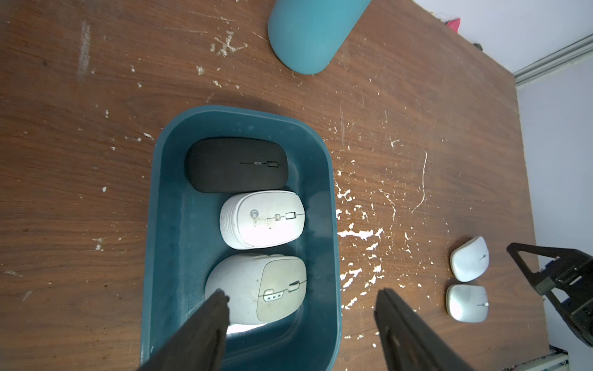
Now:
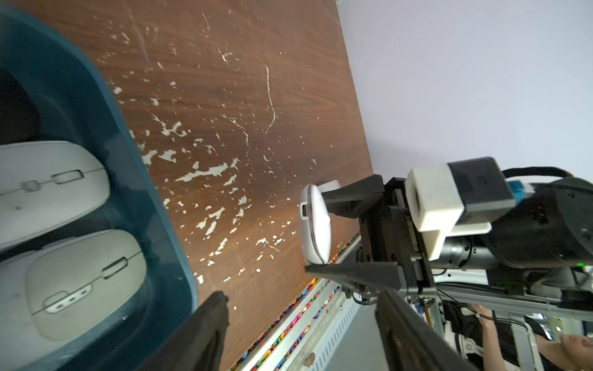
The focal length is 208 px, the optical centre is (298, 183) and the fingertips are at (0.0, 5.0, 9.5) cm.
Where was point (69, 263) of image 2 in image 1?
[279, 272]
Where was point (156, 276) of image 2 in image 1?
[308, 304]
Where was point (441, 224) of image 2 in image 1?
out of view
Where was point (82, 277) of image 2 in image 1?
[281, 285]
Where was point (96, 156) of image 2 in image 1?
[303, 206]
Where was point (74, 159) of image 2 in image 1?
[295, 205]
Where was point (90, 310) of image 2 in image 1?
[276, 310]
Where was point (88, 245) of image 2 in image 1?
[289, 263]
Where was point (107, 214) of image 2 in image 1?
[296, 245]
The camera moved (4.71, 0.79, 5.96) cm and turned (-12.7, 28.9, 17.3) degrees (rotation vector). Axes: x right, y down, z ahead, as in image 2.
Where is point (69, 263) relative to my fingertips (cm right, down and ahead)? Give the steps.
Same point in image 1: (279, 272)
Lens distortion: small
Corrected for the turn = (279, 272) rotated by (12.7, -28.9, -17.3) degrees = (190, 249)
Parallax in x = 190 − 69 = 121 px
Pixels from centre = 190 − 298 = -108 px
Depth = (focal length × move right − pixels from centre × move ahead) / parallax = (208 × 4.71 − (-108) × 5.96) / 121 = (979.68 − (-643.68)) / 121 = 1623.36 / 121 = 13.4 cm
Right of the camera ≈ -14.8 cm
Down from the camera ≈ 4.8 cm
Offset = (right, down, depth) − fingertips = (-14.8, 4.8, 13.4) − (0.0, 5.0, 9.5) = (-14.8, -0.2, 3.9) cm
Would closing now pinch that exact spot? no
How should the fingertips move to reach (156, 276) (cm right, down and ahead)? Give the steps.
Same point in image 1: (308, 304)
Lens distortion: small
Corrected for the turn = (308, 304) rotated by (12.7, -28.9, -17.3) degrees = (232, 262)
Parallax in x = 232 − 156 = 76 px
Pixels from centre = 232 − 298 = -66 px
Depth = (focal length × move right − pixels from centre × move ahead) / parallax = (208 × 4.71 − (-66) × 5.96) / 76 = (979.68 − (-393.36)) / 76 = 1373.04 / 76 = 18.1 cm
Right of the camera ≈ -12.4 cm
Down from the camera ≈ 7.6 cm
Offset = (right, down, depth) − fingertips = (-12.4, 7.6, 18.1) − (0.0, 5.0, 9.5) = (-12.4, 2.6, 8.6) cm
Would closing now pinch that exact spot? no
